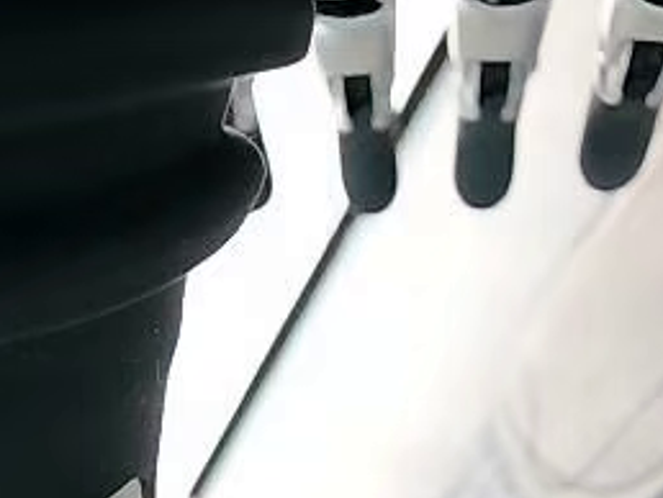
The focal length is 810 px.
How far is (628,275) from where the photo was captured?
3.499 ft

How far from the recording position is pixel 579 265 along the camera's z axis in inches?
46.13

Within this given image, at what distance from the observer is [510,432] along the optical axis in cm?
113.8

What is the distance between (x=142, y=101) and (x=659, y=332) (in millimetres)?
1008

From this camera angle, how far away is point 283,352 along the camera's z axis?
6.898 ft

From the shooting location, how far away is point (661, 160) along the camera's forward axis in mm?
1117

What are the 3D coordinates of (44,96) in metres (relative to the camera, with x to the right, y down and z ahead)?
(-0.017, -0.009, 0.051)

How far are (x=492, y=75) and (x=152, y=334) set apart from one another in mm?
118

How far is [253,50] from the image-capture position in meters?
0.066

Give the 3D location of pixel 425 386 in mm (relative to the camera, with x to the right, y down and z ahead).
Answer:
(170, 244, 1412)

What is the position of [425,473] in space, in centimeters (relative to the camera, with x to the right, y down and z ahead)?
(15.8, 37.1, 129.2)

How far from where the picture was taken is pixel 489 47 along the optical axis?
0.518ft

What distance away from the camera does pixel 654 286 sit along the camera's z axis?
1.016m

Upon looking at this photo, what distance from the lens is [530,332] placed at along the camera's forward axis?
1.208 meters

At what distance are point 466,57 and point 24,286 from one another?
0.126 metres

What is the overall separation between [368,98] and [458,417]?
1170 millimetres

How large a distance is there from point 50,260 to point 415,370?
1441 mm

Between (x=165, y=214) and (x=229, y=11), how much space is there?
0.61 inches
